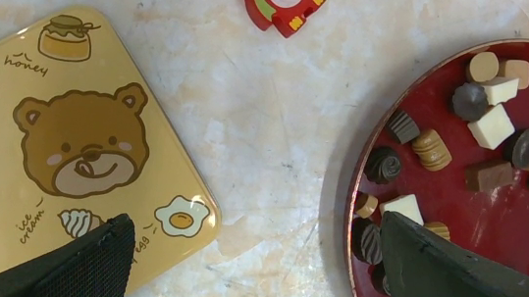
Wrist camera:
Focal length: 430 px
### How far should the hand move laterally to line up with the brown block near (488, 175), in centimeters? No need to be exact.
Close to 19 centimeters to the right.

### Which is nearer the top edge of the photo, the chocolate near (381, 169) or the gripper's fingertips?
The chocolate near (381, 169) is nearer the top of the photo than the gripper's fingertips.

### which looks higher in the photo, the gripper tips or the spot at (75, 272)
In the photo, the gripper tips appear higher than the spot at (75, 272).

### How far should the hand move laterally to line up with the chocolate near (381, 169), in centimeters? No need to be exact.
Close to 9 centimeters to the right.

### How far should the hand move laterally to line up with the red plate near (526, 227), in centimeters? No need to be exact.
Close to 24 centimeters to the right.

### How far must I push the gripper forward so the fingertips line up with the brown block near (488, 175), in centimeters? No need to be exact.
About 13 centimeters, forward only.

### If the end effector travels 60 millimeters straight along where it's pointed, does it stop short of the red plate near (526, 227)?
Yes

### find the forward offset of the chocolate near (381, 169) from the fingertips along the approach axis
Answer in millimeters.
About 124 millimeters.

